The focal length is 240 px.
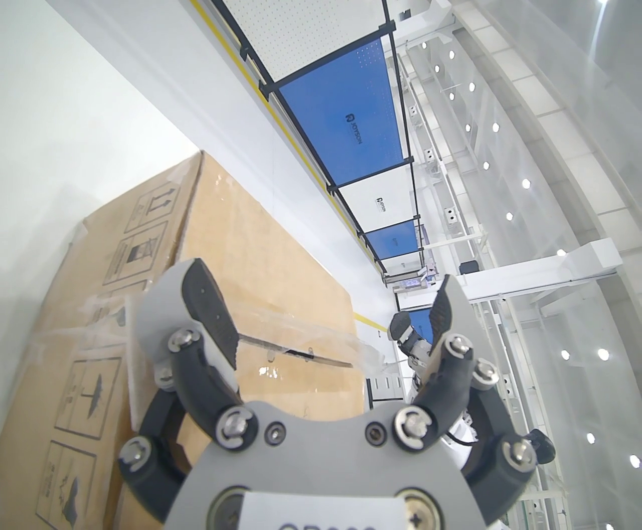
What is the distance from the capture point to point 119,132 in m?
0.261

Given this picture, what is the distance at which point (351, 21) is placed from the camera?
164.8 cm

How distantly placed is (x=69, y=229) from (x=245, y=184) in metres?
1.451

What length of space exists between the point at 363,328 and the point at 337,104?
2.722 meters

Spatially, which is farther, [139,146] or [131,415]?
[139,146]

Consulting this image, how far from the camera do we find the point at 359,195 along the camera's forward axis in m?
3.398

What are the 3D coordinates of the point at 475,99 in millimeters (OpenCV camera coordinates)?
(4440, -4984, 6856)

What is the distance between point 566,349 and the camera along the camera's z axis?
227.67 inches

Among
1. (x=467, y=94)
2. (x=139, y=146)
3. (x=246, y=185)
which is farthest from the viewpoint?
(x=467, y=94)

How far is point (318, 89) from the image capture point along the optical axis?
2.075 meters

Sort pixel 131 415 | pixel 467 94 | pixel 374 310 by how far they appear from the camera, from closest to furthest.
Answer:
pixel 131 415 < pixel 374 310 < pixel 467 94

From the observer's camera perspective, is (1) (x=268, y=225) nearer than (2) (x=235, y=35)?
Yes

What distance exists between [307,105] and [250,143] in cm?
86.5

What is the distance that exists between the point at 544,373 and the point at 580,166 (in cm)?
526.8

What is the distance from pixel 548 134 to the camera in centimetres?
529.5

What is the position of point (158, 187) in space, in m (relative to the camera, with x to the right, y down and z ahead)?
(-0.118, -0.054, 0.162)

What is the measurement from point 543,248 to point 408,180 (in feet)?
17.682

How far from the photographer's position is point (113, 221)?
0.568ft

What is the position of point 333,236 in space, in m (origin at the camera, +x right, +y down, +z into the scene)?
(0.082, -0.363, 3.055)

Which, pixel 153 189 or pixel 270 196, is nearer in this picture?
pixel 153 189

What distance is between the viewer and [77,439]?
92mm

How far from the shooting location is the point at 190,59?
127.4cm

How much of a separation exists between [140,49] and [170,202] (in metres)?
1.443
